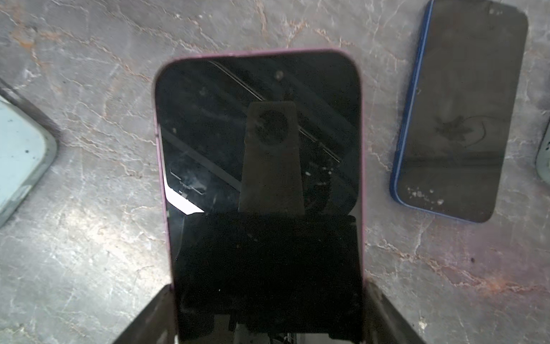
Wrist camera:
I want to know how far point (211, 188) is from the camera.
8.5 centimetres.
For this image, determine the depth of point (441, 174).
16.9 centimetres.
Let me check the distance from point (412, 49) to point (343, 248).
16.0 centimetres.
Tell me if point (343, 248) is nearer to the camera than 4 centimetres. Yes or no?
No.
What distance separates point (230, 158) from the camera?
8.4 centimetres.
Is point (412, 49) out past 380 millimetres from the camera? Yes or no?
No.
